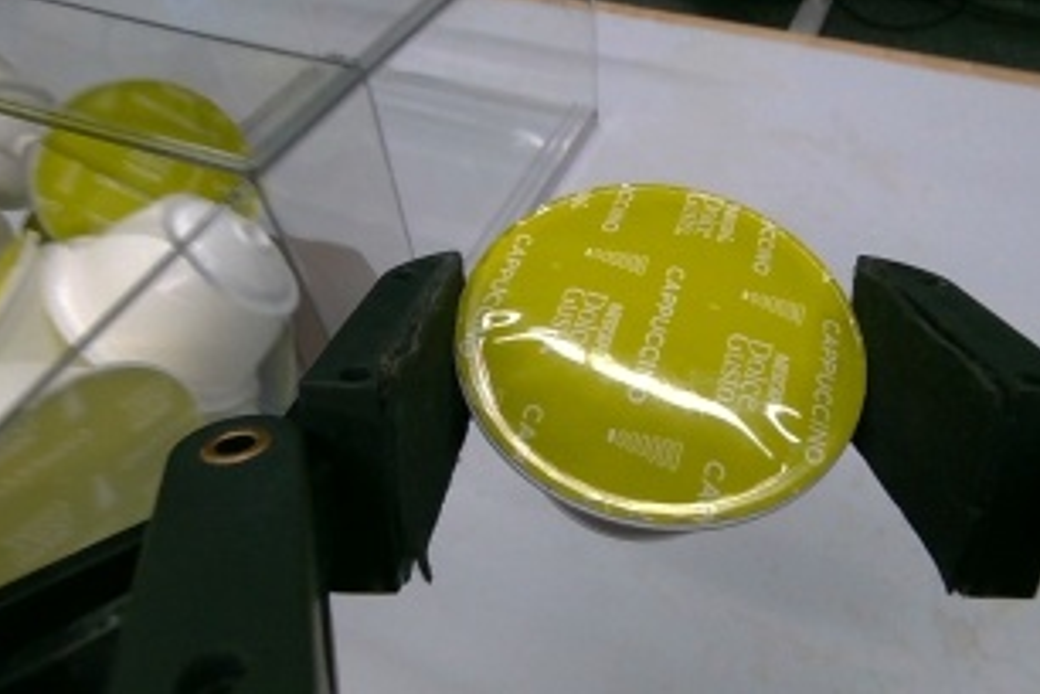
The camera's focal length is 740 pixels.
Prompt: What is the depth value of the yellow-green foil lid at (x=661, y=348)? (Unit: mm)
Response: About 83mm

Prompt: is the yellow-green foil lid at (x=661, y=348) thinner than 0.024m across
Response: No

